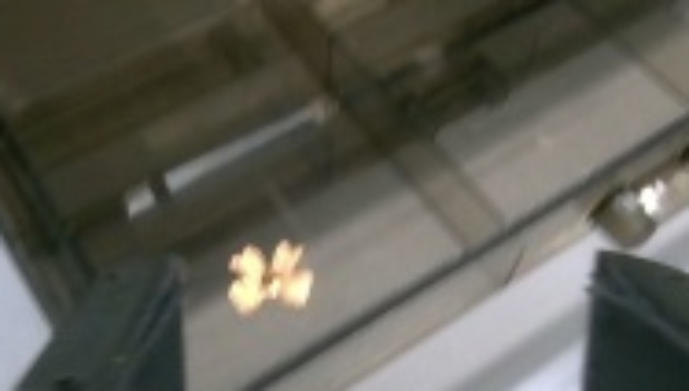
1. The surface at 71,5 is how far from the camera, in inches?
roughly 5.3 in
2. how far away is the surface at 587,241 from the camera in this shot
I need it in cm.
roughly 21.9 cm
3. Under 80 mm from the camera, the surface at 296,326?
no
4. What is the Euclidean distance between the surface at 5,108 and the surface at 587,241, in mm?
roughly 151 mm
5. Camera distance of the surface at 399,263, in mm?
roughly 213 mm
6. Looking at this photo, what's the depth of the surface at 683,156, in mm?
roughly 169 mm
